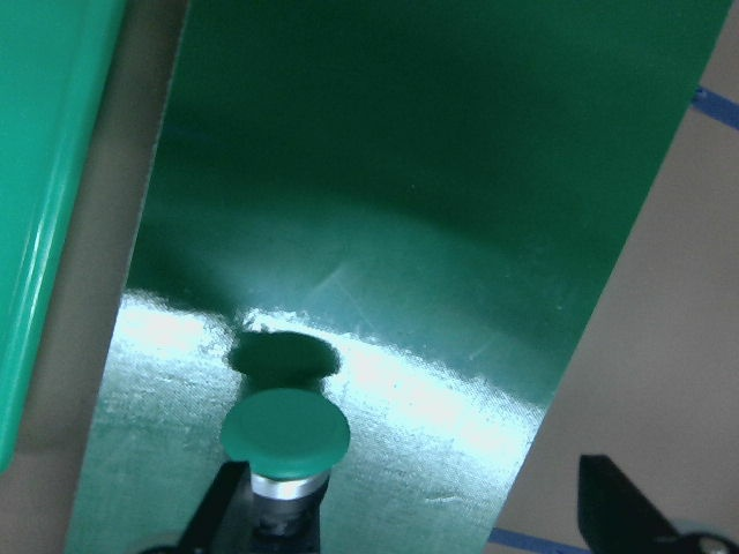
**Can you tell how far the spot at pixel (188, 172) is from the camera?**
around 15.7 cm

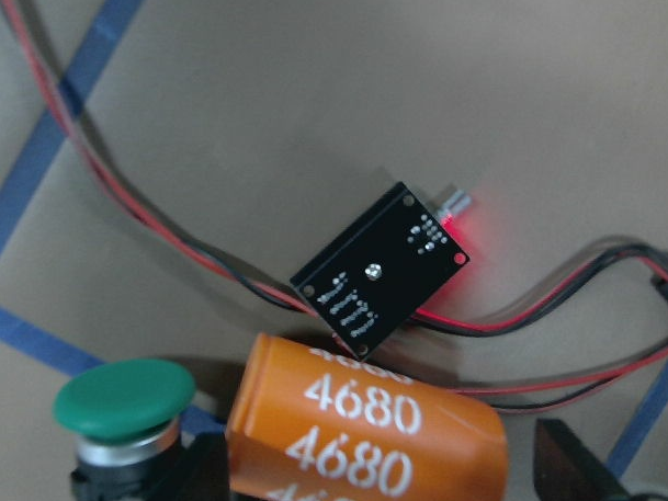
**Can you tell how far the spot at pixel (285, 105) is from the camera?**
around 16.6 cm

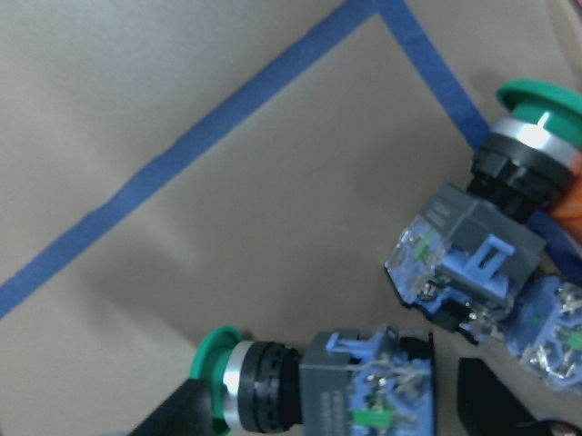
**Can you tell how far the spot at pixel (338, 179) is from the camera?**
around 16.2 cm

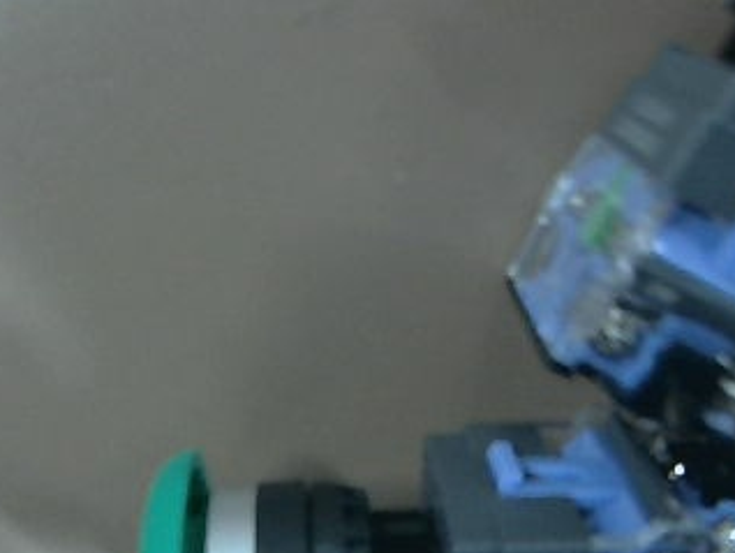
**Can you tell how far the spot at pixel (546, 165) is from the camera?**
around 15.7 cm

